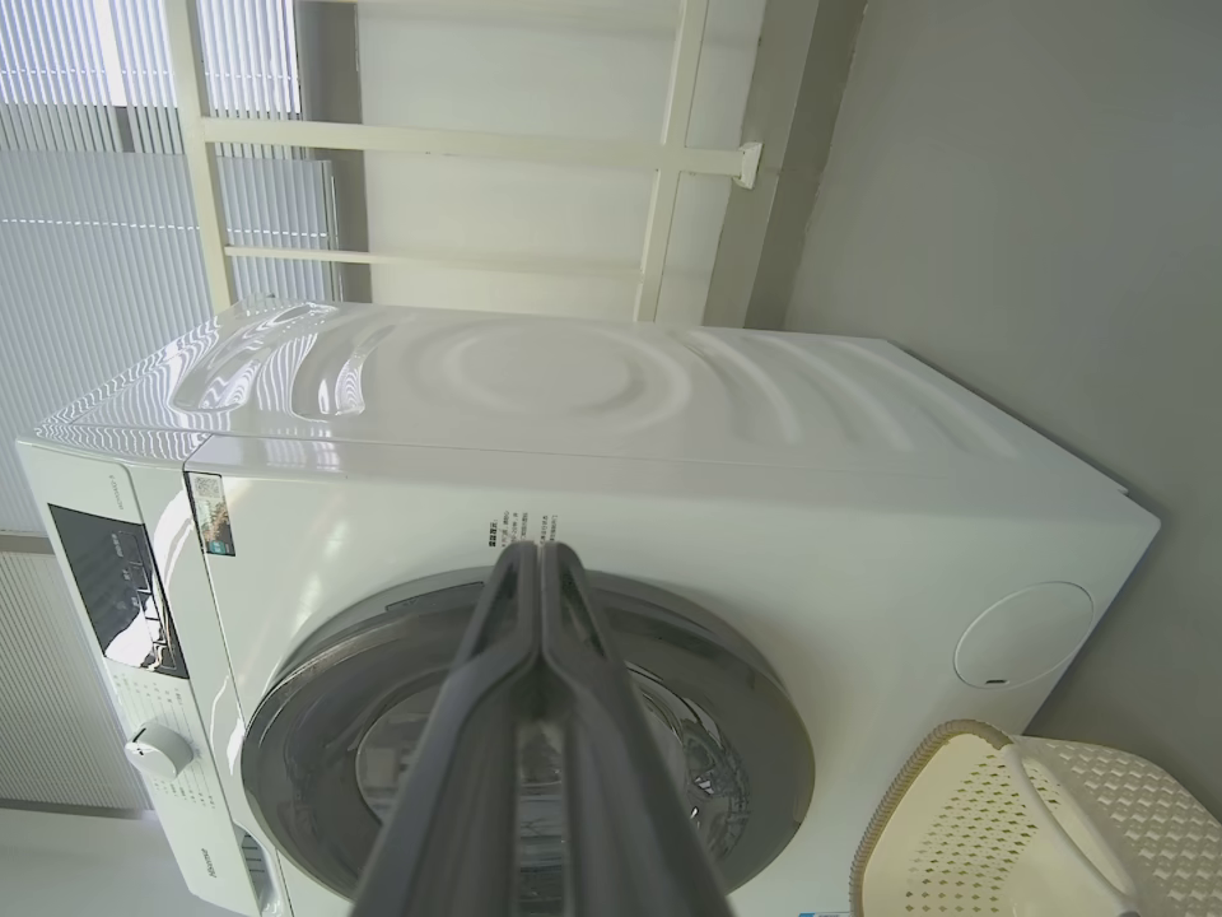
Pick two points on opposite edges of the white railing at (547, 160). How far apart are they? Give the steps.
Real size ≈ 91.6 cm
Edges: (186, 160), (758, 160)
Size in the image = 758 − 186 = 572 px
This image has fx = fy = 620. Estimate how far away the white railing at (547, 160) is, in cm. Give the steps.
Distance = focal length × real size / size in the image = 620 × 91.6 / 572 = 99.3 cm
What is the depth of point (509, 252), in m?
1.124
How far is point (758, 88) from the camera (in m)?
1.013
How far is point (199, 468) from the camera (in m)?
0.386
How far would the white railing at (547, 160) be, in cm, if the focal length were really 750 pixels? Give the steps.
Distance = focal length × real size / size in the image = 750 × 91.6 / 572 = 120.1 cm
